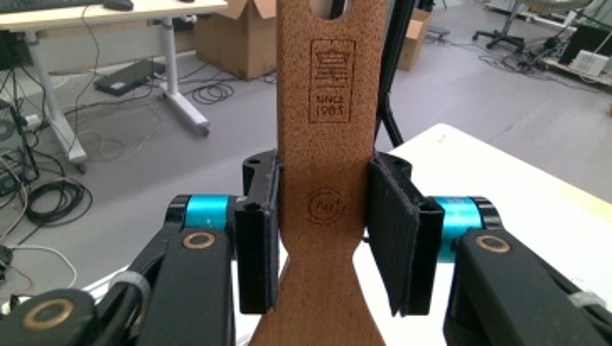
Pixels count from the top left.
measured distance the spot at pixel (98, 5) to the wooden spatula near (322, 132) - 1.47 m.
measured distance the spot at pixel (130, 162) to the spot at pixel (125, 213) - 0.31 m.
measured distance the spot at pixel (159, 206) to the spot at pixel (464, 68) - 2.67 m.
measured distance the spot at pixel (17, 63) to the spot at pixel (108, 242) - 1.59 m.
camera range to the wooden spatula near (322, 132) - 0.09 m.
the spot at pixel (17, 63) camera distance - 2.06 m.
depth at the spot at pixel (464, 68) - 3.03 m.
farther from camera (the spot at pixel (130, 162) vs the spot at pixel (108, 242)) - The spot at pixel (130, 162).
